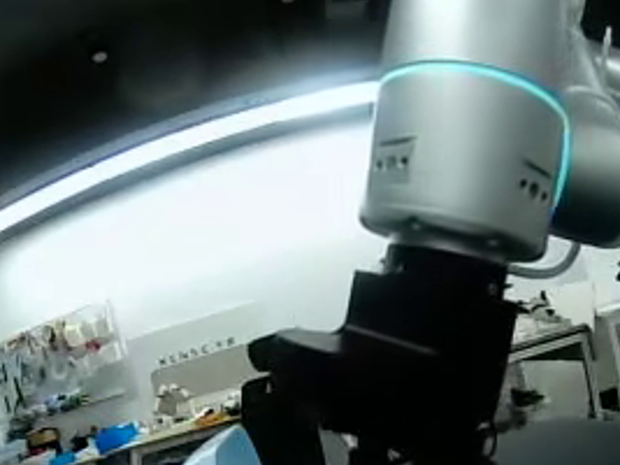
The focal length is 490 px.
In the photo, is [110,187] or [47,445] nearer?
[47,445]

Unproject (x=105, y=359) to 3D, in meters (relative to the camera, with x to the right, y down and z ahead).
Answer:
(-1.402, 0.789, 3.062)

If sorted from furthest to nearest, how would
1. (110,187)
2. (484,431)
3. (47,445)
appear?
(110,187) → (47,445) → (484,431)

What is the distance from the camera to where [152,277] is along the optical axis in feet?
10.70

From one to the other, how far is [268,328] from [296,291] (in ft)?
0.99

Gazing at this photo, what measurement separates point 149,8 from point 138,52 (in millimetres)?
382

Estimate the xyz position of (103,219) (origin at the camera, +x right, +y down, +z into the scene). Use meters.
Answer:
(-1.509, -0.169, 3.425)

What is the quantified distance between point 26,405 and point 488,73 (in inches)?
147.81

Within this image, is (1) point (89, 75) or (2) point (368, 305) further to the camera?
(1) point (89, 75)

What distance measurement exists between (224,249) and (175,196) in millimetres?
566

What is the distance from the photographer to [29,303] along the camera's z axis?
10.705 ft

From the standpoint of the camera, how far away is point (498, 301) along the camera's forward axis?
0.712 ft

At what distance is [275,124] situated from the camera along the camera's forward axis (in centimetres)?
342.4

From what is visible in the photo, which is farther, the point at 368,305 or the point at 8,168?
the point at 8,168

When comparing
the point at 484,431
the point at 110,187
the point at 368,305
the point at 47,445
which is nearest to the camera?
the point at 484,431

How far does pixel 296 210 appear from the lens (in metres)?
3.35

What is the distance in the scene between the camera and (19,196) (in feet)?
9.46

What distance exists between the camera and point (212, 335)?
311.1 centimetres

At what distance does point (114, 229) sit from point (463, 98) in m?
3.51

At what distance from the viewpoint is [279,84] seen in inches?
124.96

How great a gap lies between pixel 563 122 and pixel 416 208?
0.09 metres

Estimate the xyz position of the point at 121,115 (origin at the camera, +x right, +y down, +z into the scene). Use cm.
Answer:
(-124.7, -86.5, 312.5)

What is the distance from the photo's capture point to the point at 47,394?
3022mm
